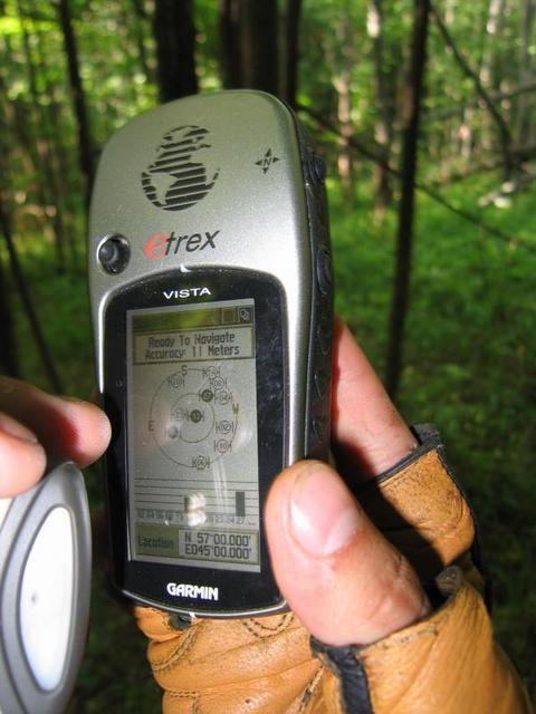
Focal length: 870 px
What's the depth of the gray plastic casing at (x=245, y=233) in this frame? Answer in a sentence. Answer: From the lens, the gray plastic casing at (x=245, y=233) is about 6.9 inches away.
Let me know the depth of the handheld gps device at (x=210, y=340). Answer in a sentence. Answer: The handheld gps device at (x=210, y=340) has a depth from the camera of 7.1 inches.
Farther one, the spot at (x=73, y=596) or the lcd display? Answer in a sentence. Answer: Of the spot at (x=73, y=596) and the lcd display, the more distant from the viewpoint is the lcd display.
